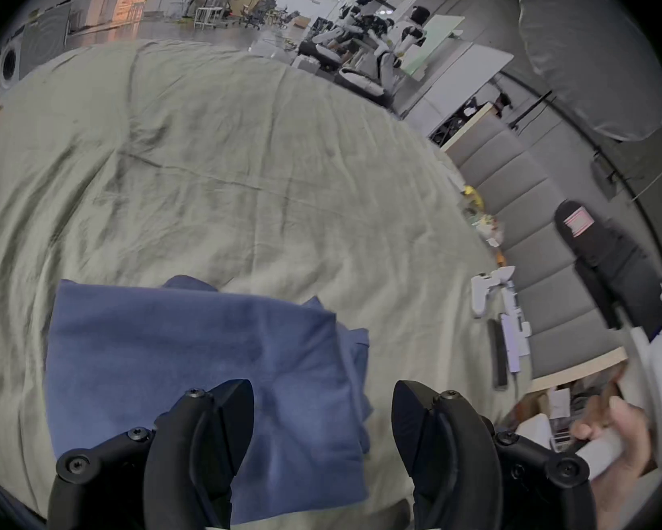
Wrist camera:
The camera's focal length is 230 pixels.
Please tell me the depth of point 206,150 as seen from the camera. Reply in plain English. I'd estimate 23.9 centimetres.
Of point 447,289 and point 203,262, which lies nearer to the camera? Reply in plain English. It's point 203,262.
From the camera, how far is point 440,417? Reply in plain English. About 6.3 centimetres from the camera.
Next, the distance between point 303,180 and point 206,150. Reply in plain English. roughly 13.7 centimetres
